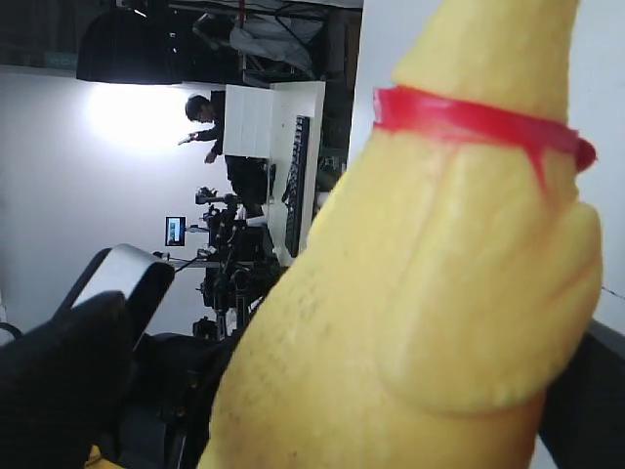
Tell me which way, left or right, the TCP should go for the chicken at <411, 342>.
Right
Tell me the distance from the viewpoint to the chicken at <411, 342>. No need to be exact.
8 cm
